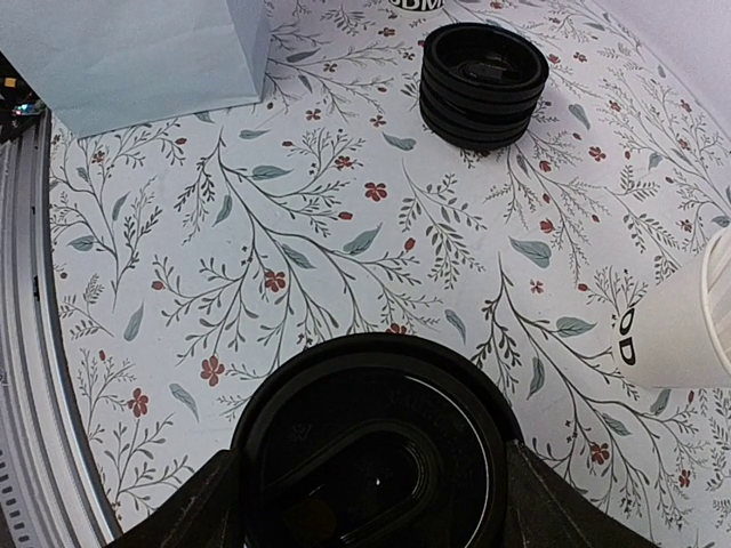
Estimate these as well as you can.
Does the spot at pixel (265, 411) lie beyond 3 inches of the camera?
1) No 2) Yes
2)
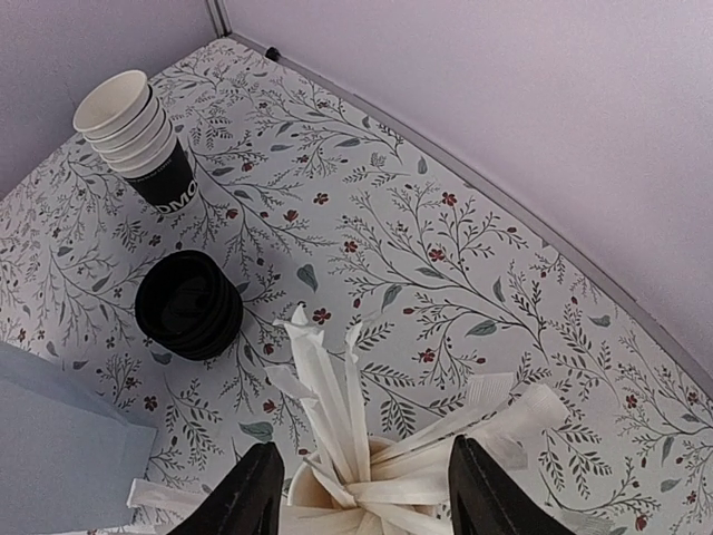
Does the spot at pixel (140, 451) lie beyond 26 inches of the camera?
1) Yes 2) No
2)
